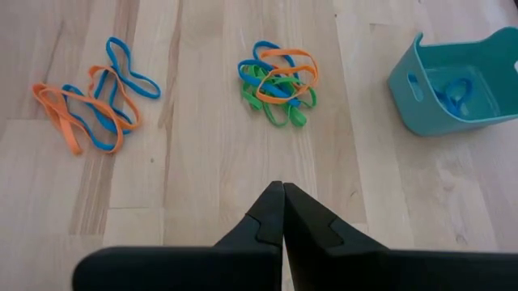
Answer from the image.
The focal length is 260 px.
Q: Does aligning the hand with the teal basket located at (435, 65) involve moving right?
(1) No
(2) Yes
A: (2) Yes
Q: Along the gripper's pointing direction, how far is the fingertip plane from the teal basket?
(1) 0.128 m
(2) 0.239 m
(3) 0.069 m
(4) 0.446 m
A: (2) 0.239 m
